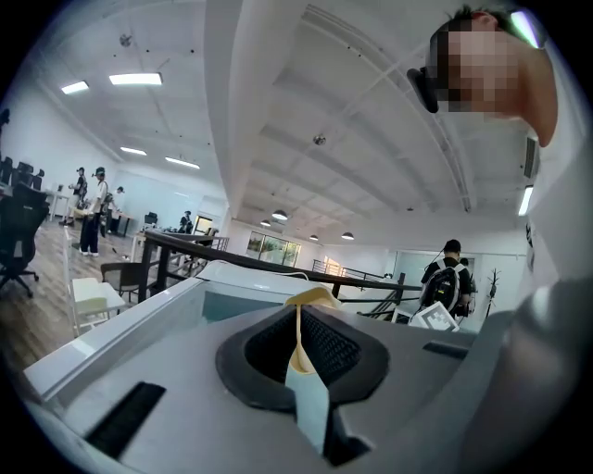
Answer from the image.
distance from the surface at column 268, row 120 to the surface at column 264, row 168 (m): 1.85
depth at the surface at column 264, row 168 (m): 4.32
closer to camera (the surface at column 268, row 120 vs the surface at column 262, row 170): surface at column 268, row 120
closest between the surface at column 289, row 246 and the surface at column 213, row 168: surface at column 213, row 168
the surface at column 377, row 206 → the surface at column 284, row 153 length (m): 4.15
